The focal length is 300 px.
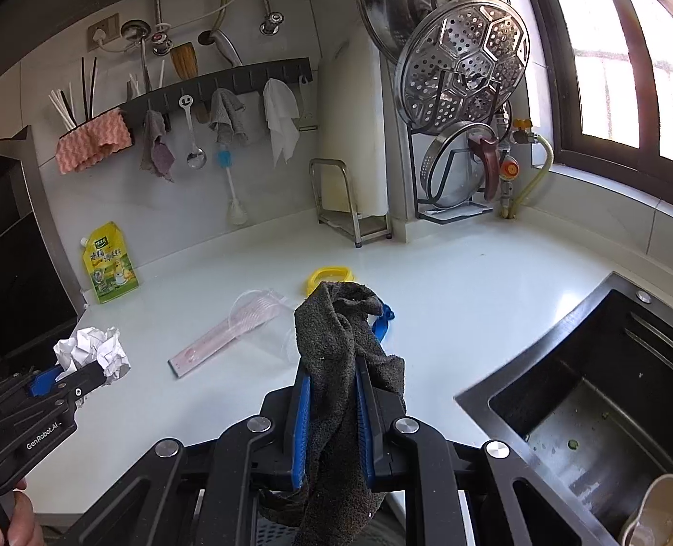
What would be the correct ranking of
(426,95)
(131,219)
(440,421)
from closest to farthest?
(440,421), (426,95), (131,219)

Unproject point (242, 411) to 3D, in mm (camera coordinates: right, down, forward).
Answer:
(-94, 137, 261)

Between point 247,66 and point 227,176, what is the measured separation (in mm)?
270

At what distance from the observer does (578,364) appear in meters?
0.319

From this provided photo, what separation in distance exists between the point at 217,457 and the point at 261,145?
2.260 ft

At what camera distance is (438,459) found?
58mm

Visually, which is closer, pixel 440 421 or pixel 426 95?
pixel 440 421

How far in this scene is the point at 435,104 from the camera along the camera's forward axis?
0.411m

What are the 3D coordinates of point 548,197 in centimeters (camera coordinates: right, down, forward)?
(47.5, -18.2, 52.5)

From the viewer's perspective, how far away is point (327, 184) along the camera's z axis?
25.75 inches

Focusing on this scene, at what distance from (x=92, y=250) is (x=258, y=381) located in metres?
0.590

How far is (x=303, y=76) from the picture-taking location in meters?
0.566

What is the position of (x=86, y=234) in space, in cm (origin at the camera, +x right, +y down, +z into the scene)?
(-60.8, -11.4, 52.8)

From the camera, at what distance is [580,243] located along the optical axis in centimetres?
46.6

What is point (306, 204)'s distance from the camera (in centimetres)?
73.9

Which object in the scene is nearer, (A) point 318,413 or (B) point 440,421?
(A) point 318,413

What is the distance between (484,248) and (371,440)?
20.30 inches

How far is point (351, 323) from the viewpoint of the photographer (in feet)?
0.406

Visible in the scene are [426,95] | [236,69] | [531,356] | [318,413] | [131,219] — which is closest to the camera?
[318,413]

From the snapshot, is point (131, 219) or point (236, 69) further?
point (131, 219)

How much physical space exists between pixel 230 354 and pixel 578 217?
694 millimetres

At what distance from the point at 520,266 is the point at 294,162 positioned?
543 mm

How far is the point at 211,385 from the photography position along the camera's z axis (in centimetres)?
29.7
